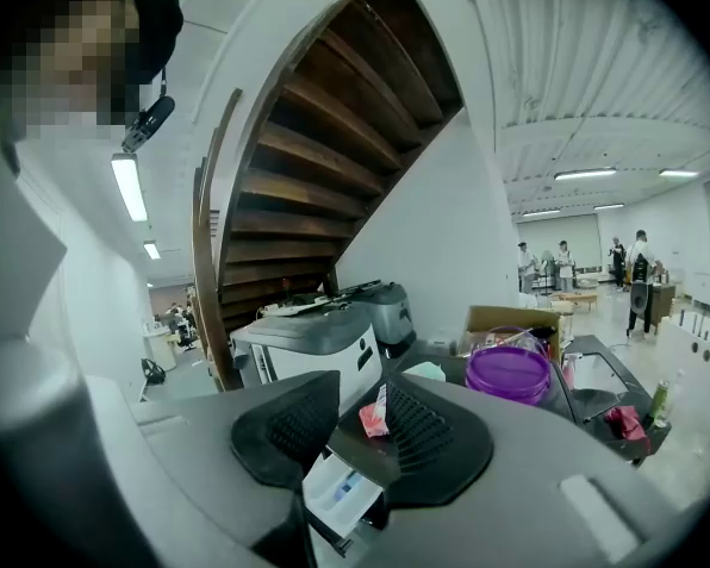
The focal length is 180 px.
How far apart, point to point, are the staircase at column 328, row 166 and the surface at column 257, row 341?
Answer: Roughly 1.048 metres
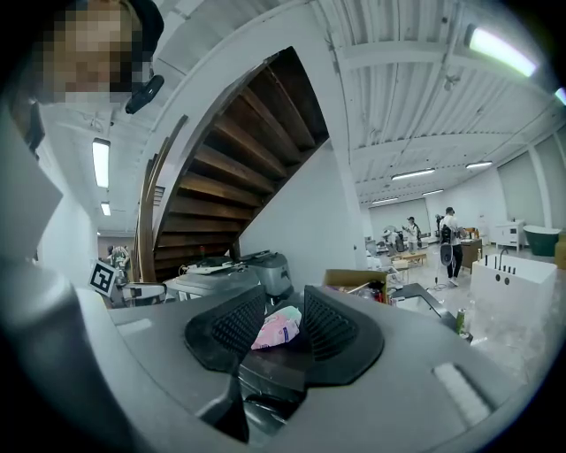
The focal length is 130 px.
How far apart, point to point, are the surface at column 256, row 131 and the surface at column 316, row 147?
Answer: Roughly 0.874 metres
